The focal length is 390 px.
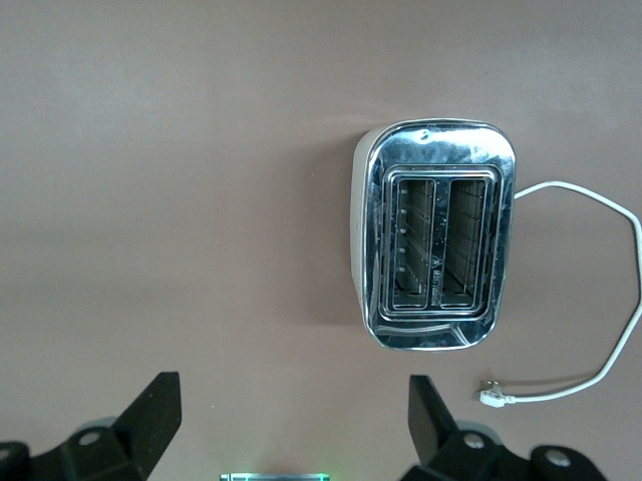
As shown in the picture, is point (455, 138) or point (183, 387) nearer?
point (455, 138)

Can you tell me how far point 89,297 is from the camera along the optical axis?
598 mm

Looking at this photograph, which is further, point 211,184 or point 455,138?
point 211,184

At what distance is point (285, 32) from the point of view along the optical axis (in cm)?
51.1

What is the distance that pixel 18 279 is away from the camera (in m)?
0.588

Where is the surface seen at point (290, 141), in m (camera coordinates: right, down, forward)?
(-0.047, -0.141, 0.546)

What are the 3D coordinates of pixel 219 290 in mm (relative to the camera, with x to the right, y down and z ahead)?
(-161, 74, 599)

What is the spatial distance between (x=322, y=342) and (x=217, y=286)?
189 millimetres

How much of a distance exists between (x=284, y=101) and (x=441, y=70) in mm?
219

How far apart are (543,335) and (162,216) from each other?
0.628 metres

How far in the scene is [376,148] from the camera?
37.5 centimetres

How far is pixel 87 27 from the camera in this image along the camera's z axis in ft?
1.656

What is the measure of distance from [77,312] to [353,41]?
1.890 ft

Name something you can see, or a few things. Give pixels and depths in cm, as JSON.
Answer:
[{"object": "toaster", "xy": [433, 251], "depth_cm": 40.7}]

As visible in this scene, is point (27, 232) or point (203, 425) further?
point (203, 425)

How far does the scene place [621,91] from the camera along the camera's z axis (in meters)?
0.537

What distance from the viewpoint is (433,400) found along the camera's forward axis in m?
0.127

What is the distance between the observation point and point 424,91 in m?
0.532
